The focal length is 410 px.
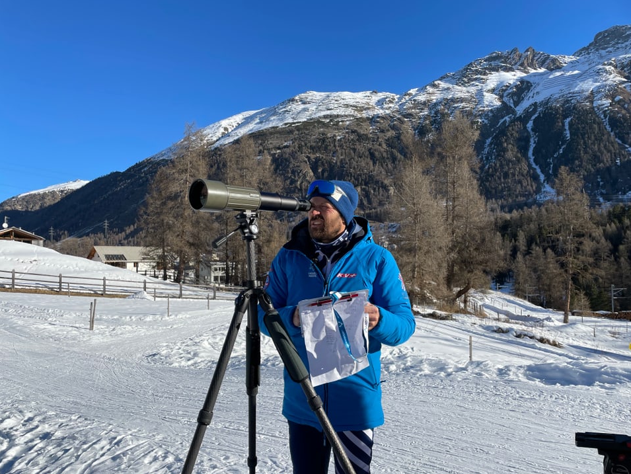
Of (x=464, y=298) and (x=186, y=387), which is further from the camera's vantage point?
(x=464, y=298)

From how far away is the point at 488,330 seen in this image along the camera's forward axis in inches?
709

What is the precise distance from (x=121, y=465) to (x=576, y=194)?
29.9m

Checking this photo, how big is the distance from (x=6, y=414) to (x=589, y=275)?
98.3 feet

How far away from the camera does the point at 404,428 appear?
4474 millimetres

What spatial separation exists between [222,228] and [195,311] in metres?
13.7

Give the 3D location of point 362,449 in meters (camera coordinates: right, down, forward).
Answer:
(0.21, 0.96, 1.85)

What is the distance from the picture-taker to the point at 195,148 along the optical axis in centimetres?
3020

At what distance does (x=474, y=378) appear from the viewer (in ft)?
22.6

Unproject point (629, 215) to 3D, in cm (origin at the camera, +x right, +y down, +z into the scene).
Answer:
(6073, -409, 7909)

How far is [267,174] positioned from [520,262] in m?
57.0

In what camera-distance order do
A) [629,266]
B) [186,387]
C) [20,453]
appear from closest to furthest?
[20,453] → [186,387] → [629,266]

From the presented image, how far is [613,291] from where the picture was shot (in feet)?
160

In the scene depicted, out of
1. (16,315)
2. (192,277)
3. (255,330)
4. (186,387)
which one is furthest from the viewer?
(192,277)

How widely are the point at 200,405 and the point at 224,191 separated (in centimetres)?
442

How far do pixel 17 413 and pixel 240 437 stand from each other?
8.37ft

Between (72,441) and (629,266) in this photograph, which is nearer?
(72,441)

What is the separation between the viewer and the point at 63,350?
31.7ft

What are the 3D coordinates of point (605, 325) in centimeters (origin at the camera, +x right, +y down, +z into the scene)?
(1785, 545, 2515)

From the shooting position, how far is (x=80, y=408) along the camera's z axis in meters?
4.98

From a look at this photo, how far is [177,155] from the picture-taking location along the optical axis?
99.2ft

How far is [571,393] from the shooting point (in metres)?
6.02

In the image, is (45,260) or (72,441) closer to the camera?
(72,441)
